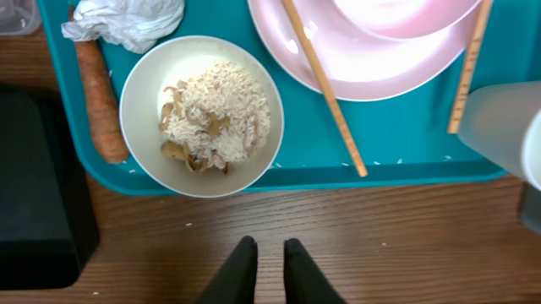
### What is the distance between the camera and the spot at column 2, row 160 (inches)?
10.0 in.

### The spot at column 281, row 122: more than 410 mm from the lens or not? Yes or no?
No.

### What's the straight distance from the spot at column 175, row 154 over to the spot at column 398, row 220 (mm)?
230 mm.

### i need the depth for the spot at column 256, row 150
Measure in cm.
23.4 cm.

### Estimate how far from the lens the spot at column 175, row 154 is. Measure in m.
0.228 m.

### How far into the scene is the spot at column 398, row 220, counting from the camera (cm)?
28.5 cm.

